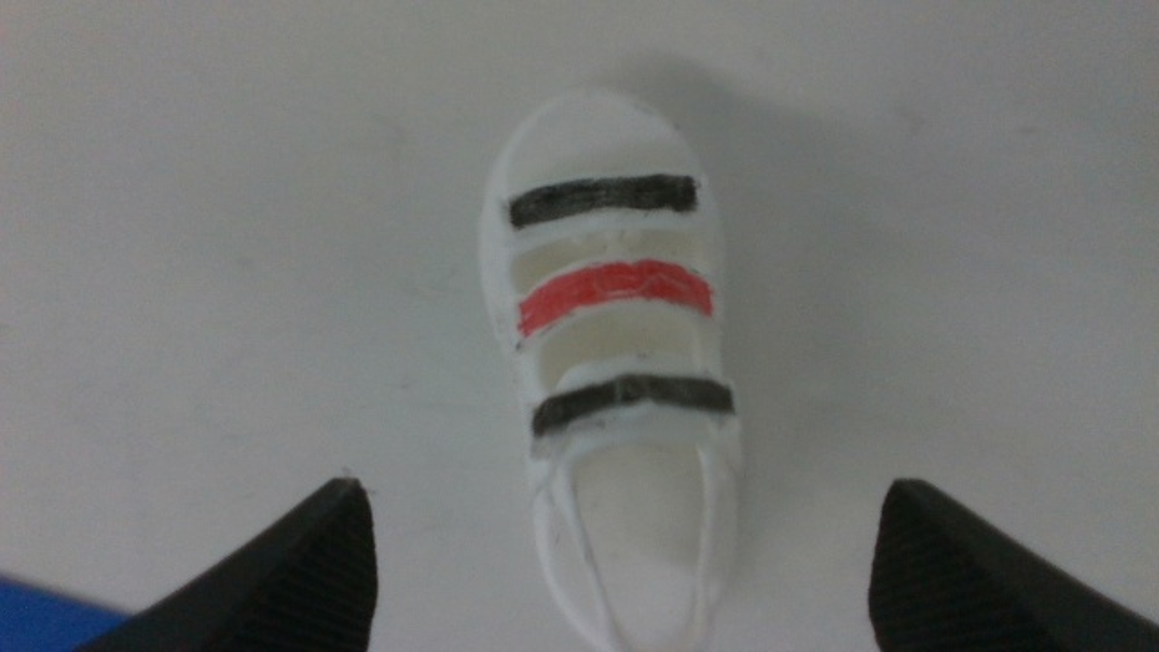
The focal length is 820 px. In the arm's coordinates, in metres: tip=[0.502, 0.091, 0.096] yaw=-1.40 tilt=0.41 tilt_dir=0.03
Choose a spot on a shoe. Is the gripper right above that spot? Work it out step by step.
Shoe: pixel (616, 383)
Spot straight below the gripper: (587, 489)
Offset right in the picture ≈ 0.005 m
Offset up in the picture ≈ 0.024 m
Picture right, in the arm's axes = (cos(yaw), sin(yaw)) = (cos(-1.40), sin(-1.40)) = (0.170, -0.985)
Picture up, in the arm's axes = (-sin(yaw), cos(yaw)) = (0.985, 0.170)
Move = offset right * picture right + offset up * picture up = 0.005 * (0.170, -0.985) + 0.024 * (0.985, 0.170) = (0.024, -0.001) m
Goal = tip + move = (0.502, 0.091) + (0.024, -0.001) = (0.526, 0.090) m
Distance to move = sqrt(0.024^2 + (-0.001)^2) = 0.024 m
Lined up (within 0.02 m)? 0.024 >= 0.02, so no
